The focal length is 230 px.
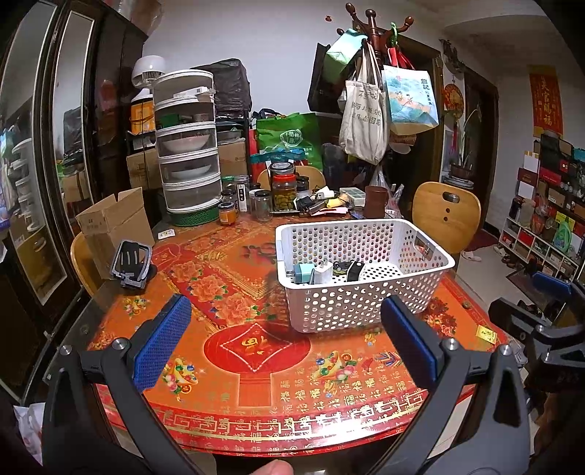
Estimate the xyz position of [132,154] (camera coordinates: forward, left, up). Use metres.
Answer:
(1.100, 0.960, 0.473)

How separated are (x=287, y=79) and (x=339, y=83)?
612 millimetres

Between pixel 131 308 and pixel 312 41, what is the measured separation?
197.8cm

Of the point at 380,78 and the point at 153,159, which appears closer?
the point at 380,78

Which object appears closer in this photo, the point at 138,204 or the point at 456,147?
the point at 138,204

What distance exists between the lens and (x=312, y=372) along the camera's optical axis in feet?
0.959

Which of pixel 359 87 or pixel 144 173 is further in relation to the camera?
pixel 144 173

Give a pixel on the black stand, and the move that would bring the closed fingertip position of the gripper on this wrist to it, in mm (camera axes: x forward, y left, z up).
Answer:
(131,264), offset (331, 389, -52)

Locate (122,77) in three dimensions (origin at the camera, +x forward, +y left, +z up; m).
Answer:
(0.874, 1.032, 0.964)

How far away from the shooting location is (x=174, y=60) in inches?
45.31

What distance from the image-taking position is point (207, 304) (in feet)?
1.428

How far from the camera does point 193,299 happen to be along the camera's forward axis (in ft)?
1.477

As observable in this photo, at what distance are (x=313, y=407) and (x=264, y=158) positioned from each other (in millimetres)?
1265

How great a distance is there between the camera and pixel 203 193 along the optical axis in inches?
31.70

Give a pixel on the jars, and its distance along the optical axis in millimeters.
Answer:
[282,187], 850 millimeters

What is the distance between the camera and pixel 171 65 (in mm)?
1159

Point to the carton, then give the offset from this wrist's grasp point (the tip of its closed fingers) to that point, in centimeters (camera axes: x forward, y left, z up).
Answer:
(113,223), offset (31.4, 43.7, 5.2)

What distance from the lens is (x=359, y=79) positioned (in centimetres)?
87.7

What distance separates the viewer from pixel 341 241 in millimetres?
502

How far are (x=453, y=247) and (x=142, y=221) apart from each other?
4.534 feet
